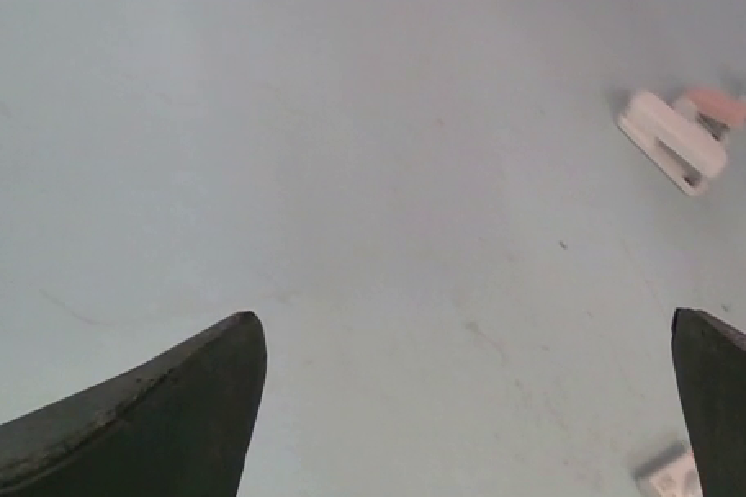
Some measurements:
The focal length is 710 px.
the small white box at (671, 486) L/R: right
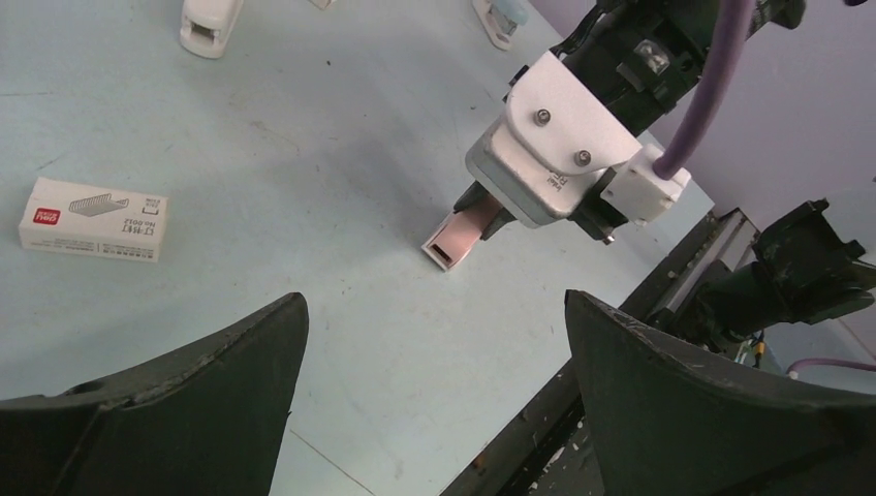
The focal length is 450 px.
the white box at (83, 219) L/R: left
